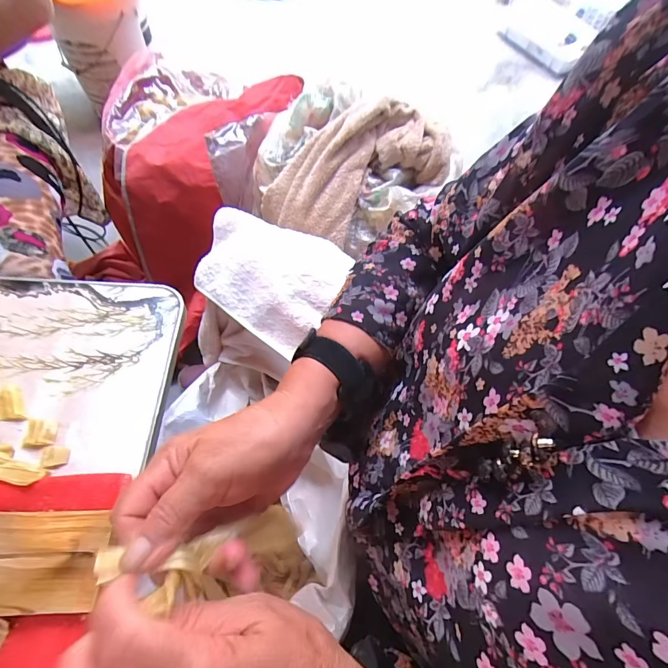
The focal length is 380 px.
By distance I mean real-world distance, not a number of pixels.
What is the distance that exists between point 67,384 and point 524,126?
41.2 cm

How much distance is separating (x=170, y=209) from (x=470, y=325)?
0.651m

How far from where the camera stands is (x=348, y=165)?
535mm

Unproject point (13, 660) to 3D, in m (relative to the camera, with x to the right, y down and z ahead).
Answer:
(-0.205, 0.209, 0.245)

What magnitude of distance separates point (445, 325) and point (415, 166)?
1.419ft

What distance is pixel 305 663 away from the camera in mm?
180

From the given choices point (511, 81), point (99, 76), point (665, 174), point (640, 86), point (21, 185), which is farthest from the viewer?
point (511, 81)

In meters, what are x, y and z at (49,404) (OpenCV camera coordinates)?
(-0.244, 0.061, 0.329)

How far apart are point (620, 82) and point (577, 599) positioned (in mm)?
223

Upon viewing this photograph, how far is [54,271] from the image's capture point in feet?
1.762

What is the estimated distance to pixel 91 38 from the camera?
1.131m

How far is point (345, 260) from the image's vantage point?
0.459 meters

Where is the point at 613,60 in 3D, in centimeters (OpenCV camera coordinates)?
(12.8, -12.5, 17.5)

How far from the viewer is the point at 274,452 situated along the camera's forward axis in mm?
219

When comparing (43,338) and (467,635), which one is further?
(43,338)

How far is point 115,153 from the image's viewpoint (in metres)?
0.686

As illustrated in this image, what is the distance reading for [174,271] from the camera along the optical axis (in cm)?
74.1

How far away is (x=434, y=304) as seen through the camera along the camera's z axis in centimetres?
25.4

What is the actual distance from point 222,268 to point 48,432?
0.221 m

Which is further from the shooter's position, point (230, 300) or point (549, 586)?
point (230, 300)

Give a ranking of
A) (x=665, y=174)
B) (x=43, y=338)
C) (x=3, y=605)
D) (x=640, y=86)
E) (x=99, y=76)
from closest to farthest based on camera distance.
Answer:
(x=665, y=174) < (x=640, y=86) < (x=3, y=605) < (x=43, y=338) < (x=99, y=76)

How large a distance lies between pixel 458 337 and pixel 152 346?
0.280m

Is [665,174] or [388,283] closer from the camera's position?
[665,174]
